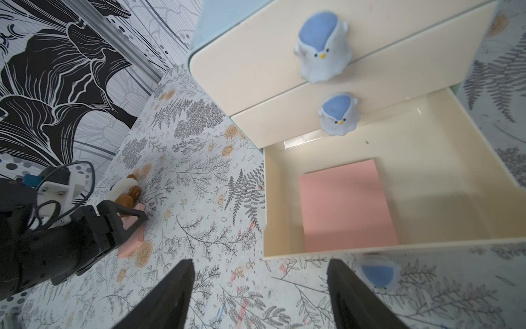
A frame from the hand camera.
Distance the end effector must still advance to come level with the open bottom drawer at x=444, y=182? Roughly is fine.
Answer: Roughly 8 cm.
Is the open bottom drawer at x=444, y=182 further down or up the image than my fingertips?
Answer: Up.
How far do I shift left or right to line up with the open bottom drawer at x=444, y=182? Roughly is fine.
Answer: Right: 16 cm.
